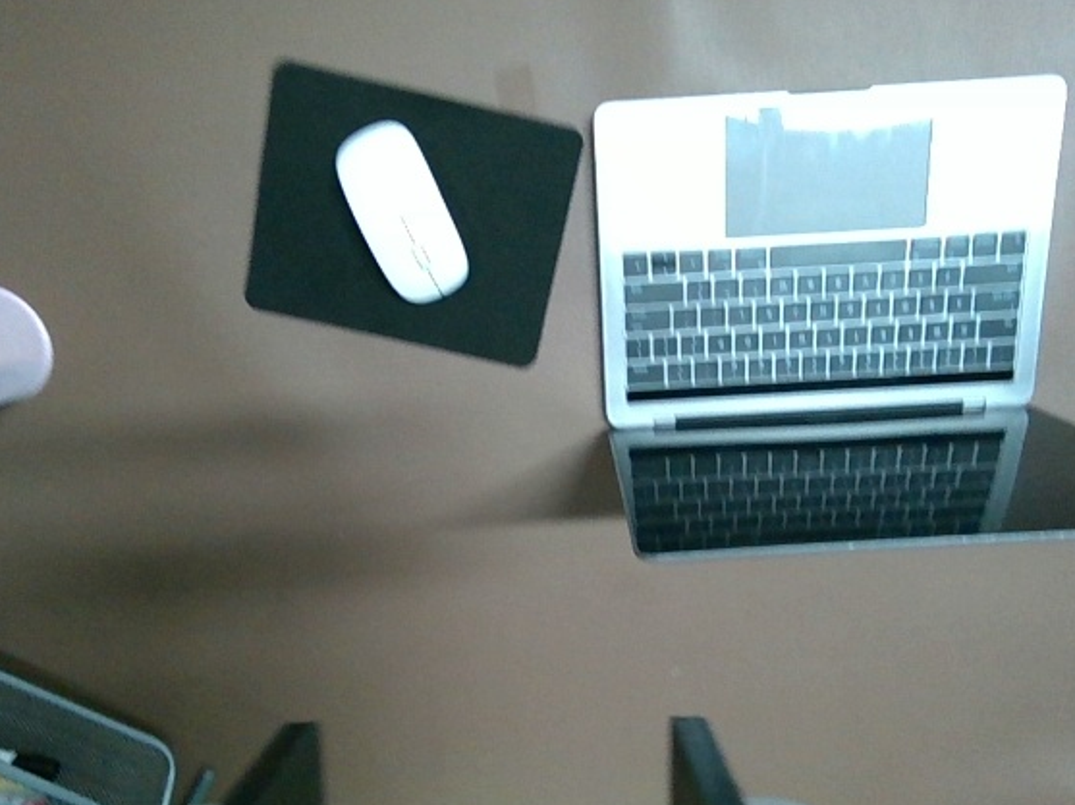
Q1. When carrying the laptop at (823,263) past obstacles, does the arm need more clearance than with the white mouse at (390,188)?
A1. Yes.

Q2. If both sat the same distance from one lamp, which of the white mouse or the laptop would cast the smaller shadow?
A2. The white mouse.

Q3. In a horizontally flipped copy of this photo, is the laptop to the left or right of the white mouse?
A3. Left.

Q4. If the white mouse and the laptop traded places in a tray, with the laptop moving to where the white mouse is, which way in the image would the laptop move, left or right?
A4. Left.

